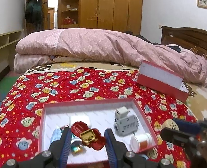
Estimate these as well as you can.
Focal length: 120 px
1. Between the white-and-orange pill bottle at column 141, row 141 and the red-rimmed tray at column 89, row 102, which is nearer the lens?
the white-and-orange pill bottle
2. How far does the pink duvet at column 111, row 49 lie from the point of view of this shot? Round it. Write numbers in words.
eighty-one centimetres
3. Which has the larger depth value, the spot at pixel column 10, row 94 or the spot at pixel column 133, row 3?
the spot at pixel column 133, row 3
4. Which one's nearer, the spot at pixel column 72, row 65 or the spot at pixel column 29, row 16?
the spot at pixel column 72, row 65
5. camera to the spot at pixel column 52, row 61 longer than camera to the spot at pixel column 98, row 96?
yes
6. Give the depth of the spot at pixel column 145, row 84 relative to the camera. Round it. Write numbers in words.
fifty-three centimetres
7. What is the direct line distance between the red-rimmed tray at column 89, row 102 and the spot at pixel column 133, row 3? Round it. Write numbers in words.
three hundred thirty centimetres
